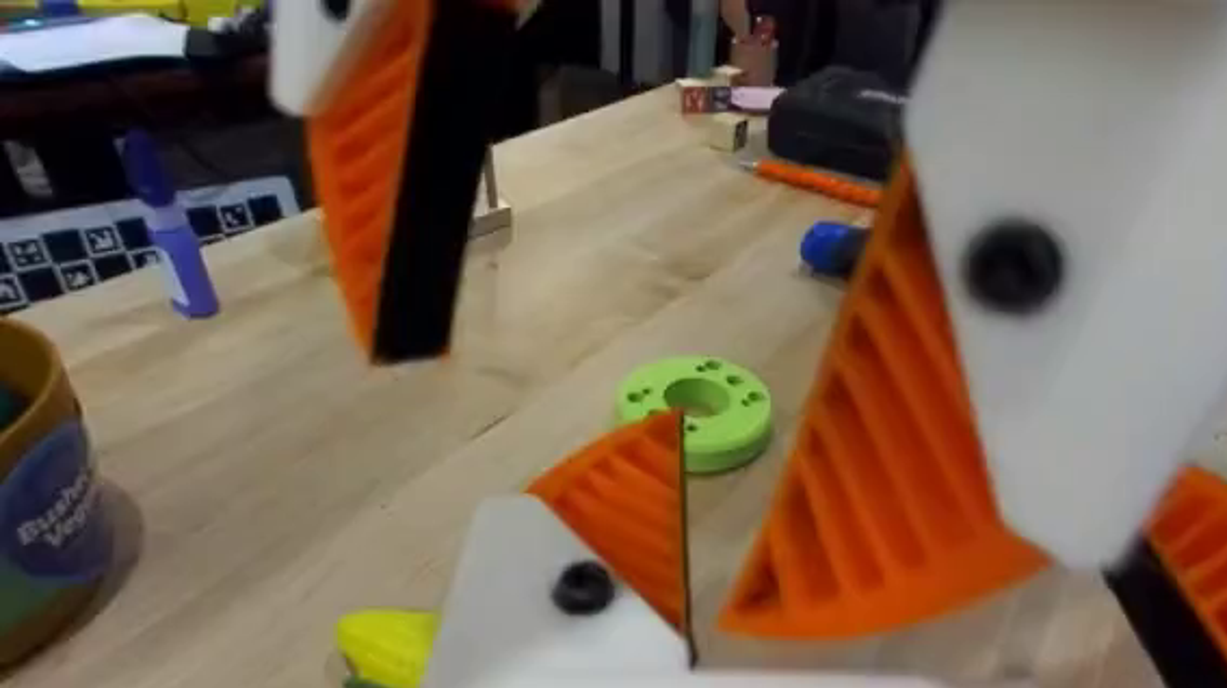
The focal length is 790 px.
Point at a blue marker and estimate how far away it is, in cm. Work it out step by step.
Position in the image: (169, 230)
Edges: (134, 130), (201, 317)
Span in pixels = sqrt((201 - 134)^2 + (317 - 130)^2) = 199 px
Real span ≈ 11.8 cm
Depth = focal length * real span / span in pixels = 790 * 11.8 / 199 = 46.8 cm
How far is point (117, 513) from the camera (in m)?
0.38
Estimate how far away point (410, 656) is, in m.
0.30
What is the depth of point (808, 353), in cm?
52.9
